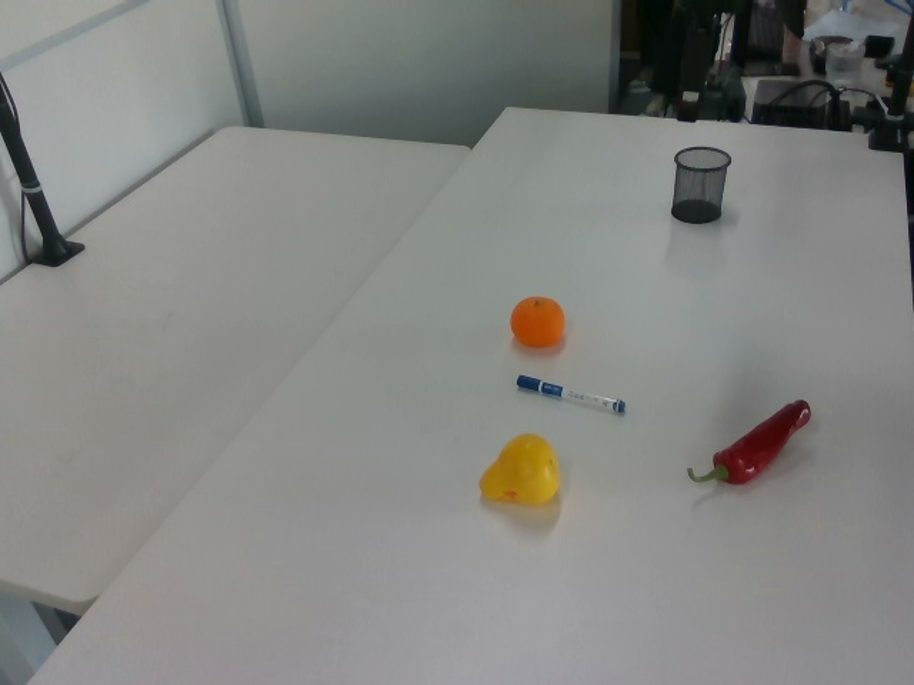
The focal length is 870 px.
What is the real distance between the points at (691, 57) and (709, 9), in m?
0.06
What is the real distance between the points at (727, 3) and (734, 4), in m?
0.01
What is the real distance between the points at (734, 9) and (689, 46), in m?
0.07
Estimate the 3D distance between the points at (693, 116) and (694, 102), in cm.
2.0
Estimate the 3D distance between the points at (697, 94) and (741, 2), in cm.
10.3
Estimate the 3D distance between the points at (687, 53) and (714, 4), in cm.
5.8
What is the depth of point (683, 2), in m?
0.94
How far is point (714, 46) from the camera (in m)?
0.95
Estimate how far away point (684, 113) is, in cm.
96.9
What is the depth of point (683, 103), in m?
0.96
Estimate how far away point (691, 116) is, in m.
0.97
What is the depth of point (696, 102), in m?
0.96
